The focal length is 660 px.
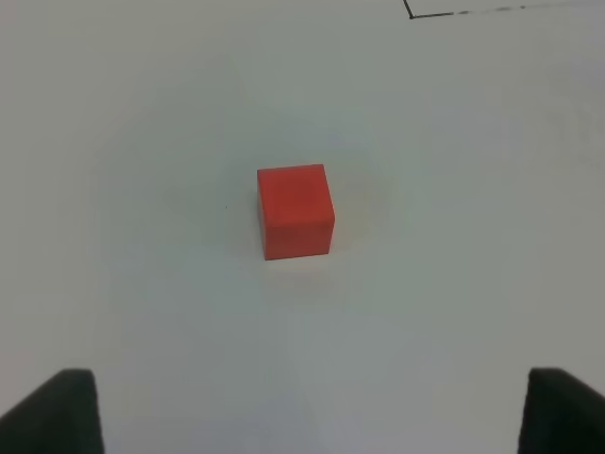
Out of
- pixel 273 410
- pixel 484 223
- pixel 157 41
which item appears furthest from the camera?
pixel 157 41

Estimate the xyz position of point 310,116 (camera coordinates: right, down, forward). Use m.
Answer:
(0.006, -0.078, 0.461)

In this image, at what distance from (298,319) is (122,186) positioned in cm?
14.7

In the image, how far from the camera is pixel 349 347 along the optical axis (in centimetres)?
36.8

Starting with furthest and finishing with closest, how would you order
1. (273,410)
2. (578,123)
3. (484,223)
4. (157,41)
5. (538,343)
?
1. (157,41)
2. (578,123)
3. (484,223)
4. (538,343)
5. (273,410)

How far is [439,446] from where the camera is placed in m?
0.340

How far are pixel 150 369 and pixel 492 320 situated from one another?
7.63 inches

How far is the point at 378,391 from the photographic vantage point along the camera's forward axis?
1.165ft

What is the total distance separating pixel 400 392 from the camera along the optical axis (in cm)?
35.5

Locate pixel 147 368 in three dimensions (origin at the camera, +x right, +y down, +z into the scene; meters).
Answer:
(-0.084, 0.077, 0.358)

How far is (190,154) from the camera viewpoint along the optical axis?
1.443 ft

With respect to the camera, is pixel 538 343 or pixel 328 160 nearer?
pixel 538 343

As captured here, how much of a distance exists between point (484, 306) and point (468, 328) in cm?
1.8

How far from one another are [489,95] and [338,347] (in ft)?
0.740

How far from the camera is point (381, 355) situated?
36.7 cm

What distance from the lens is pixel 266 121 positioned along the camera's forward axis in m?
0.458

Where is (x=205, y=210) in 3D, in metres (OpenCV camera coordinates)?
(-0.061, -0.011, 0.416)

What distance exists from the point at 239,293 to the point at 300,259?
0.141ft

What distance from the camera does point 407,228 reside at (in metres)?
0.413

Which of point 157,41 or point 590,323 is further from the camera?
point 157,41

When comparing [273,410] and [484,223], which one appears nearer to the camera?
[273,410]

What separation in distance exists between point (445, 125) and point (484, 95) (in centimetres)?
4.2

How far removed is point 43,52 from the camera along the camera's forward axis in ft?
1.600
